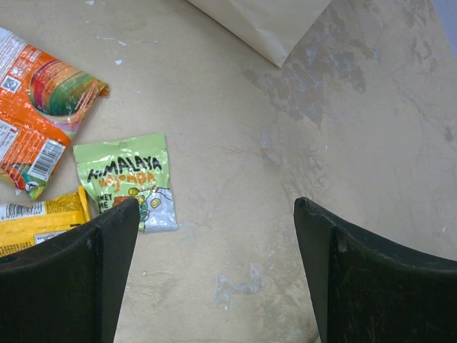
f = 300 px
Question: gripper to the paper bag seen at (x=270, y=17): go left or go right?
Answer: right

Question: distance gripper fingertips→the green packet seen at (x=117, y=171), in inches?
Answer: around 7.0 inches

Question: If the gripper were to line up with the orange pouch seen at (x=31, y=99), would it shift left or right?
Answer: left

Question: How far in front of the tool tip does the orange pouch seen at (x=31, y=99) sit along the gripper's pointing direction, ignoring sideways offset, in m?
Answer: around 0.133 metres

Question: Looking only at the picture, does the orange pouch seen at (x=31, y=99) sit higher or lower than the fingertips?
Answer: higher

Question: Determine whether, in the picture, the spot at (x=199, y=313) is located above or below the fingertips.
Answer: below

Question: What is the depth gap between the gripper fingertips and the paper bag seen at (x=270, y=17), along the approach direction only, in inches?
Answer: around 9.3 inches

